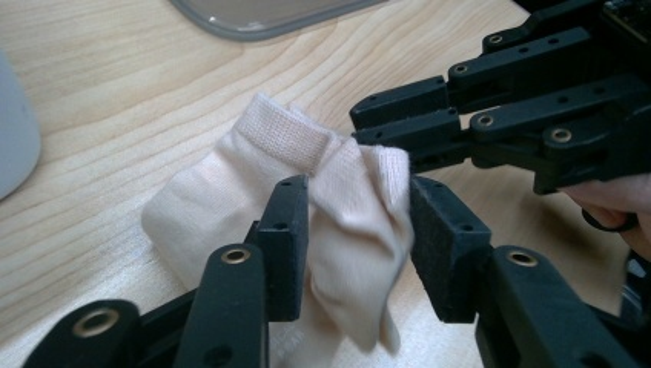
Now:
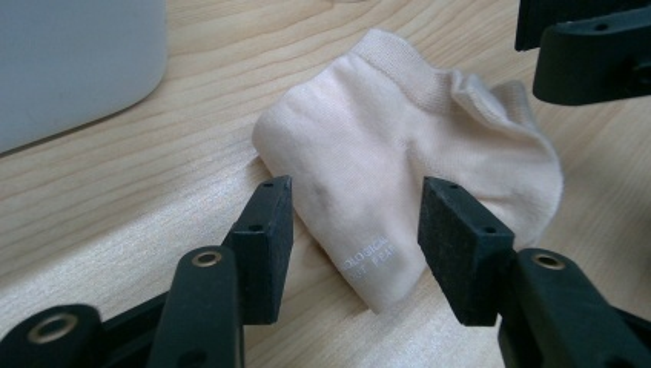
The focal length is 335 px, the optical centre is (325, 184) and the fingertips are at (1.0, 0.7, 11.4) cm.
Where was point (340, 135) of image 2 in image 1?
[234, 219]
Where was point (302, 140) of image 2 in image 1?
[192, 230]
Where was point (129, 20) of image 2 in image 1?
out of view
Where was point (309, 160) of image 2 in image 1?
[202, 251]
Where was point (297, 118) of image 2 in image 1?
[184, 206]
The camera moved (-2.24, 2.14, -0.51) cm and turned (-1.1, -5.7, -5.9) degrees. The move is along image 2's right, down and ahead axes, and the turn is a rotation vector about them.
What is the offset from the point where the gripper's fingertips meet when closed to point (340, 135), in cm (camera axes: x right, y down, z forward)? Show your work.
Same point in image 1: (234, 219)
Lens distortion: small
Corrected for the turn = (234, 219) rotated by (1.1, 5.7, 5.9) degrees = (266, 204)
Shift in x = 266 − 340 = -74 px
Pixels from centre = 266 − 325 = -59 px
Depth = (focal length × move right − pixels from centre × move ahead) ÷ shift = (335 × (-2.24) − (-59) × (-0.51)) ÷ (-74) = (-750.4 − 30.09) ÷ (-74) = -780.49 ÷ (-74) = 10.5 cm
Right of the camera = (x − centre x) × depth ÷ focal length = (340 − 325) × 10.5 ÷ 335 = 0.5 cm
Down from the camera = (y − centre y) × depth ÷ focal length = (135 − 184) × 10.5 ÷ 335 = -1.5 cm
From the fingertips = (right, down, depth) − fingertips = (0.5, -1.5, 10.5) − (1.0, 0.7, 11.4) = (-0.5, -2.2, -0.9) cm
Would closing now pinch that exact spot? no
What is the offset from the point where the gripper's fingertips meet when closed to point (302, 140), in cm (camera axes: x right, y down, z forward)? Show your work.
Same point in image 1: (192, 230)
Lens distortion: small
Corrected for the turn = (192, 230) rotated by (1.1, 5.7, 5.9) degrees = (226, 210)
Shift in x = 226 − 302 = -76 px
Pixels from centre = 226 − 325 = -99 px
Depth = (focal length × move right − pixels from centre × move ahead) ÷ shift = (335 × (-2.24) − (-99) × (-0.51)) ÷ (-76) = (-750.4 − 50.49) ÷ (-76) = -800.89 ÷ (-76) = 10.5 cm
Right of the camera = (x − centre x) × depth ÷ focal length = (302 − 325) × 10.5 ÷ 335 = -0.7 cm
Down from the camera = (y − centre y) × depth ÷ focal length = (140 − 184) × 10.5 ÷ 335 = -1.4 cm
From the fingertips = (right, down, depth) − fingertips = (-0.7, -1.4, 10.5) − (1.0, 0.7, 11.4) = (-1.7, -2.1, -0.9) cm
Would closing now pinch that exact spot? no
